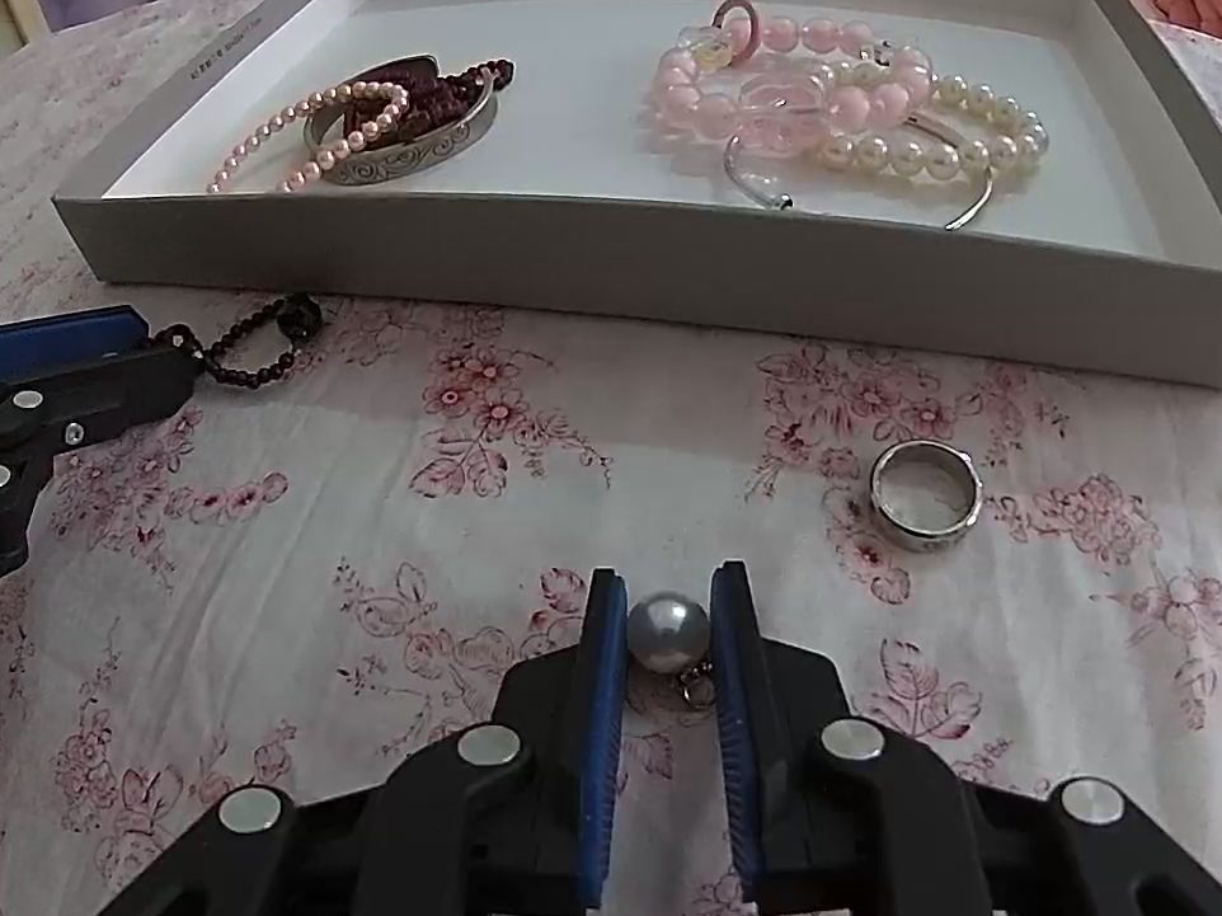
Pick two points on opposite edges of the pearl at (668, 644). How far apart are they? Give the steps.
Real size: about 1.3 cm
Edge pixels: (668, 592), (668, 676)
Apparent size = 676 - 592 = 84 px
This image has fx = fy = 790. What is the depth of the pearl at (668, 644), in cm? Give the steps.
Depth = focal length * real size / apparent size = 790 * 1.3 / 84 = 12.2 cm
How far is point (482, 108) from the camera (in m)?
0.22
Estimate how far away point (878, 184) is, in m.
0.19
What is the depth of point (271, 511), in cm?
14.5
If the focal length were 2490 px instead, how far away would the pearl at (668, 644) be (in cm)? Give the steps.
Depth = focal length * real size / apparent size = 2490 * 1.3 / 84 = 38.5 cm
